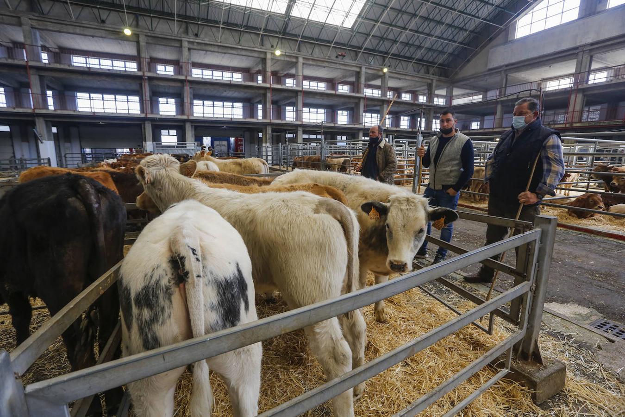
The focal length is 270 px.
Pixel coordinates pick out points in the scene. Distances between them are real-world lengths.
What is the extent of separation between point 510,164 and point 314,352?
3.44 metres

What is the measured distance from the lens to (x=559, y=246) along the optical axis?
5387mm

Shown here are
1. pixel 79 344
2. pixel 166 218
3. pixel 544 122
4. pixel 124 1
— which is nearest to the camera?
pixel 166 218

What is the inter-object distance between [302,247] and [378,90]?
37.5 meters

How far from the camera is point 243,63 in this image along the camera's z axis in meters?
27.4

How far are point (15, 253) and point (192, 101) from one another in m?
27.6

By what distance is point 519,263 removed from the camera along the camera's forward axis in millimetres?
2305

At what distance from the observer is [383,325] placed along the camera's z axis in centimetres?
315

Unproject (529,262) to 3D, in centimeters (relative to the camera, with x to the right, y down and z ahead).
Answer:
(174, 43, 220)

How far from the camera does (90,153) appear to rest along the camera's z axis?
22.7 metres

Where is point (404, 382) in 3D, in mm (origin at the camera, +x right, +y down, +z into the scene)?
(799, 1504, 2373)

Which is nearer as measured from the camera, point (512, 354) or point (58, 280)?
point (58, 280)

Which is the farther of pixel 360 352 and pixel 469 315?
pixel 360 352

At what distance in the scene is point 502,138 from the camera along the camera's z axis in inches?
155

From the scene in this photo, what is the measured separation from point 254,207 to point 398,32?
32570 millimetres

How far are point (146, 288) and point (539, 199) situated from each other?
411 centimetres

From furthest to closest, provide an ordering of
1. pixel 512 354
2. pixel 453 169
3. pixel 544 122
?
pixel 544 122 → pixel 453 169 → pixel 512 354

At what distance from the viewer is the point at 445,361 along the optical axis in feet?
8.45

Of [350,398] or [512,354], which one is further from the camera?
[512,354]

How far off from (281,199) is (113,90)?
31779 mm

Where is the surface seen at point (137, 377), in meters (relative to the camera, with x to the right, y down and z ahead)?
(-0.55, 0.53, 0.86)

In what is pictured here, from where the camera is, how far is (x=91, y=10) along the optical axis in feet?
67.2

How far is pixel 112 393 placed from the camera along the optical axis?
81.9 inches
